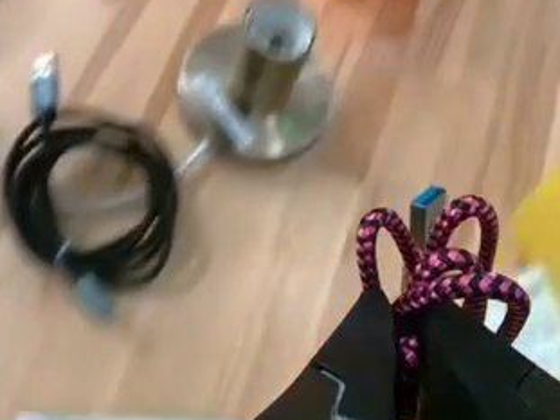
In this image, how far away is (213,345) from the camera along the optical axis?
33.6 centimetres

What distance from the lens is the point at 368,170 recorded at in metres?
0.40

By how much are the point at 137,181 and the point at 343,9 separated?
0.21 metres

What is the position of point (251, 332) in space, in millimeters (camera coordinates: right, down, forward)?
(-16, 71, 344)

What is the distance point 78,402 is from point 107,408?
0.047 feet

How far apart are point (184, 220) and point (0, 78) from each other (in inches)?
5.29

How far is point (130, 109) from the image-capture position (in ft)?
1.24

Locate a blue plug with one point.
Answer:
(425, 202)

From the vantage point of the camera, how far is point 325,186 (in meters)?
0.39

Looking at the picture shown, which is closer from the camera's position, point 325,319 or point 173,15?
point 325,319

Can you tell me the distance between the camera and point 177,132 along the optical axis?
1.241ft

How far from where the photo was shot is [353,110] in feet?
1.36

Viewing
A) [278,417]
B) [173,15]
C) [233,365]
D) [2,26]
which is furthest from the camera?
[173,15]

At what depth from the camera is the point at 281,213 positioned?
37.4cm

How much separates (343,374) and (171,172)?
0.951 ft

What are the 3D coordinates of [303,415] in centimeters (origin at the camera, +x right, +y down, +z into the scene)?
(0.3, 2.2, 6.2)

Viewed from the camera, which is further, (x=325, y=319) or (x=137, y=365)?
(x=325, y=319)

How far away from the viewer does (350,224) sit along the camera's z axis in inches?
15.05
